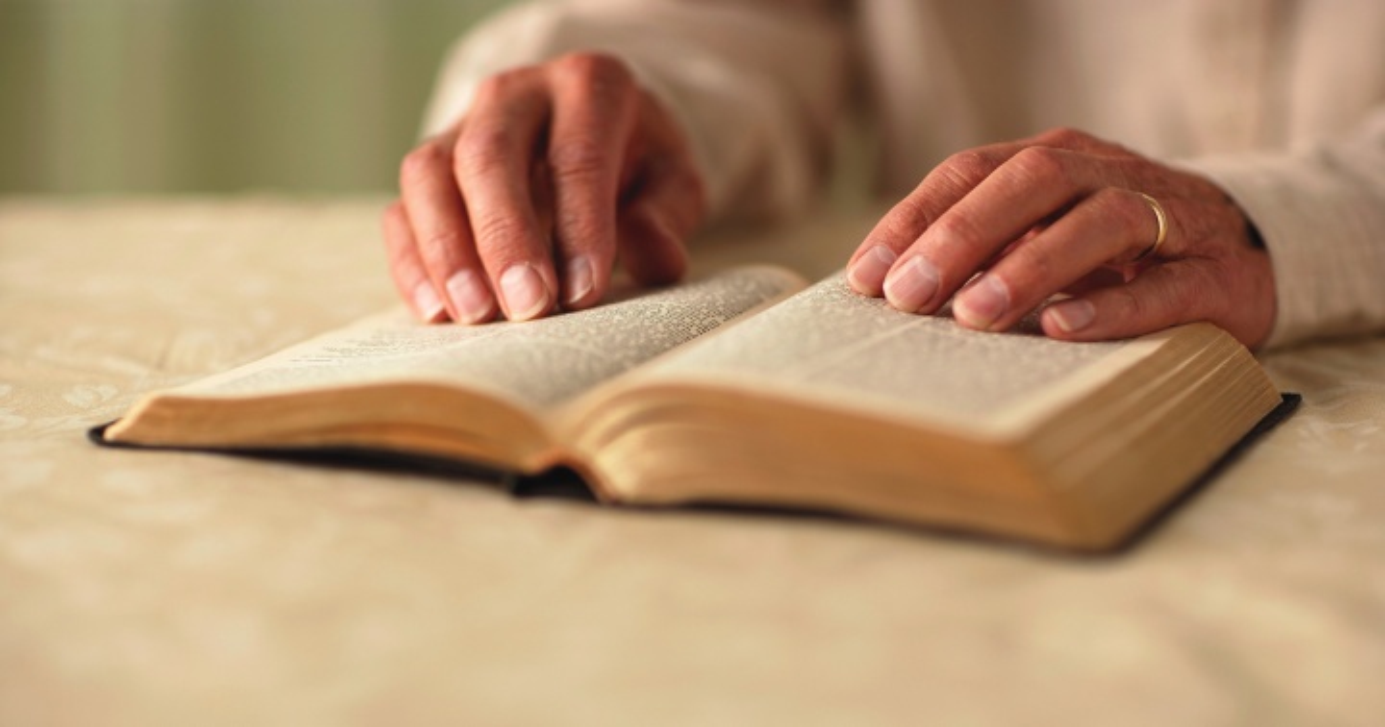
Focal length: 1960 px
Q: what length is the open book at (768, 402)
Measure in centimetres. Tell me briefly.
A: Roughly 29.0 centimeters at its longest.
